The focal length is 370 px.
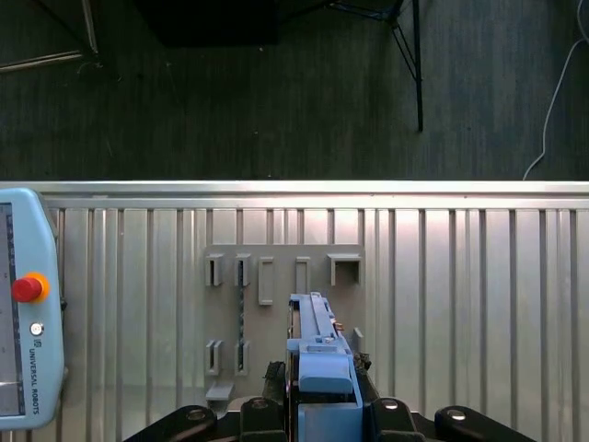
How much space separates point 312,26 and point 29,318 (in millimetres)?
1263

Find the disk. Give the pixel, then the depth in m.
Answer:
(317,354), 0.133 m

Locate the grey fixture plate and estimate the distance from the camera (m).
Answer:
(277, 313), 0.464 m

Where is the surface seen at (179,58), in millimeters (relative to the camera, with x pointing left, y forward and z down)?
(420, 1312, -605)

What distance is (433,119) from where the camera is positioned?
1.304 metres

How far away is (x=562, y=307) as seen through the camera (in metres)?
0.471

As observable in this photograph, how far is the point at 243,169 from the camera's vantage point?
130.6 centimetres

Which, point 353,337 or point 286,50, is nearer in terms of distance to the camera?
point 353,337

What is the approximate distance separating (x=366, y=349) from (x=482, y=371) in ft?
0.508

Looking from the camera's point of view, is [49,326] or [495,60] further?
[495,60]

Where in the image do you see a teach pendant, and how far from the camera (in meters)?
(28, 321), 0.435 meters

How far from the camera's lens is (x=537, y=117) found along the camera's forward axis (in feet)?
4.279

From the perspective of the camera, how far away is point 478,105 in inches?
51.37

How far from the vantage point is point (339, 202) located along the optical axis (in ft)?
1.559

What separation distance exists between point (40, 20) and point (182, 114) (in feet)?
2.068

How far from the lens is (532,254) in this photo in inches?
18.58

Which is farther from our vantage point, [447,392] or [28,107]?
[28,107]

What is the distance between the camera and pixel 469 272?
1.551 ft

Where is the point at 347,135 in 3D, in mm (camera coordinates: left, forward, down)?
(-189, 1302, -320)

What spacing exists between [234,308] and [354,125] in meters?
0.999
